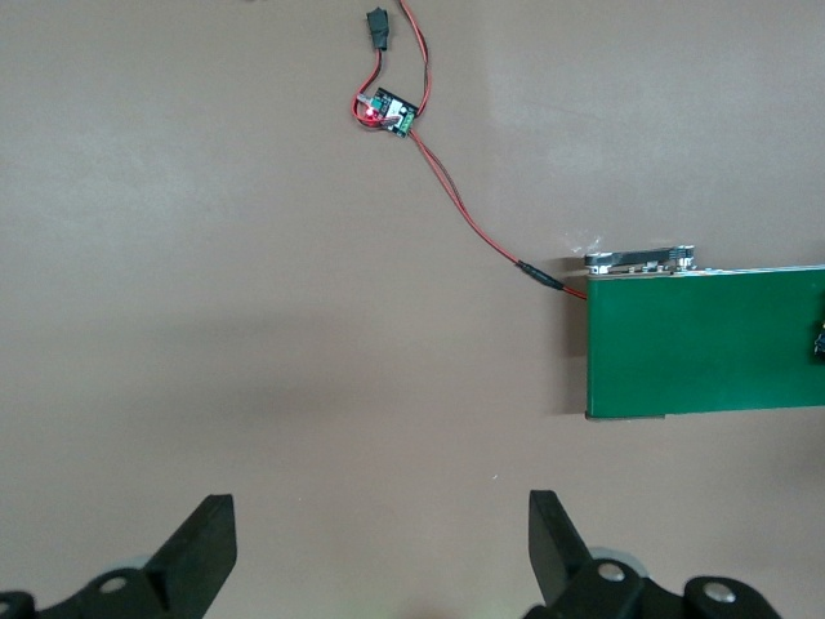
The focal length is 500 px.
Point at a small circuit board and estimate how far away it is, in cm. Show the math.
Location: (388, 106)
Endpoints: (371, 102), (411, 123)
Span in the image = √((411 − 371)² + (123 − 102)²) = 45 px
Physical span ≈ 4.8 cm
Depth = focal length × physical span / span in the image = 500 × 4.8 / 45 = 53.3 cm
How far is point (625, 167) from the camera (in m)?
0.550
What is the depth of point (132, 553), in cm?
66.0
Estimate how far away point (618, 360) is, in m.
0.521
